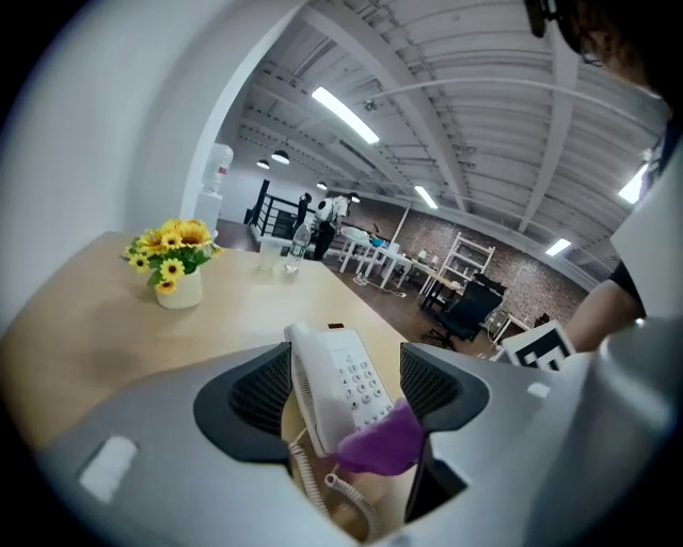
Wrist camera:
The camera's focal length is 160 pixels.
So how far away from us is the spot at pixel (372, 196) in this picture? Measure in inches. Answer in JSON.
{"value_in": 210.1}

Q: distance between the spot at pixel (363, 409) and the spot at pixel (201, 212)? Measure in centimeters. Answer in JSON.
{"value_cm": 176.9}

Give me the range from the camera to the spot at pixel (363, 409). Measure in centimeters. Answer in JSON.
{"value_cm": 20.5}

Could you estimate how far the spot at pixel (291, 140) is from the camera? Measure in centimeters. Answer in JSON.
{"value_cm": 360.3}

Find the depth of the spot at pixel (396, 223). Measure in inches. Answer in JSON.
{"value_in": 196.8}

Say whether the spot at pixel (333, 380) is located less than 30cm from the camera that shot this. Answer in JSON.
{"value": true}

